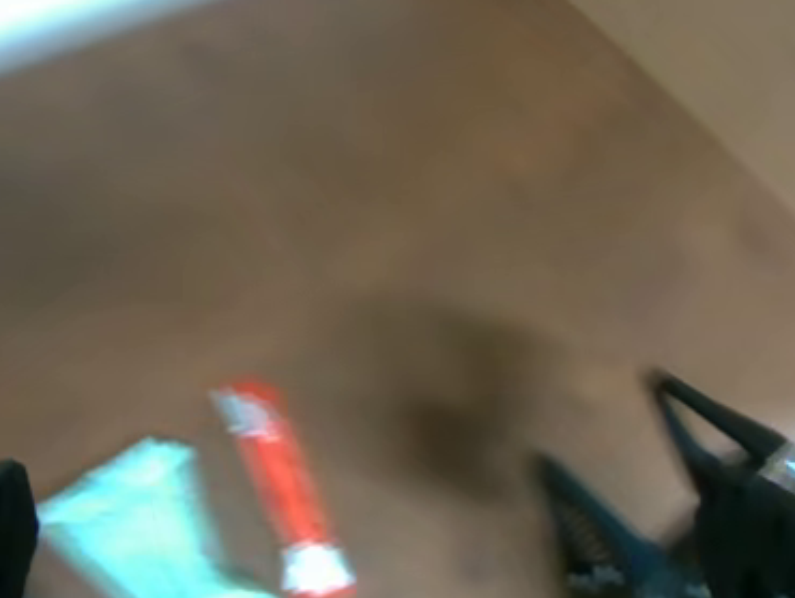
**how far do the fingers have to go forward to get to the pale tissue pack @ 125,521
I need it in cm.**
24.5 centimetres.

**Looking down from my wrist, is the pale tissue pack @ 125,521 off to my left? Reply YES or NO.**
YES.

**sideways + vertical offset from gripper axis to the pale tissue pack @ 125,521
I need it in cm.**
14.8 centimetres left, then 26.8 centimetres down.

